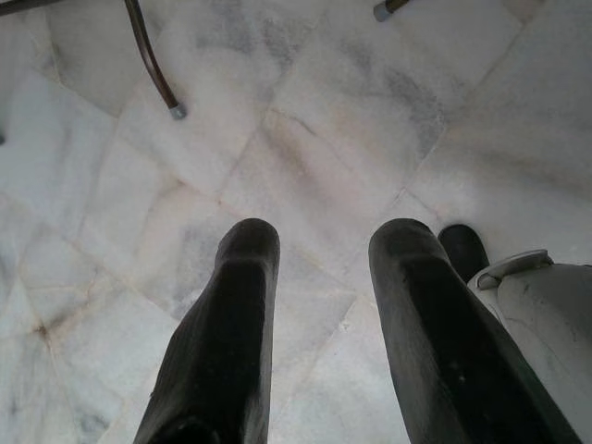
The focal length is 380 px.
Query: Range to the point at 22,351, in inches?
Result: About 32.2 in from the camera.
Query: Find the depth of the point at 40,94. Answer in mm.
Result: About 779 mm from the camera.
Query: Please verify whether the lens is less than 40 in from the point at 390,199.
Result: yes
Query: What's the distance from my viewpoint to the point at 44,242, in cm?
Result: Close to 78.6 cm.
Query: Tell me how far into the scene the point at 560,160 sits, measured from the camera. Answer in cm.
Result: About 53.7 cm from the camera.
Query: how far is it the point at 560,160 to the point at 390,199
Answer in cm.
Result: 24.1 cm or so.
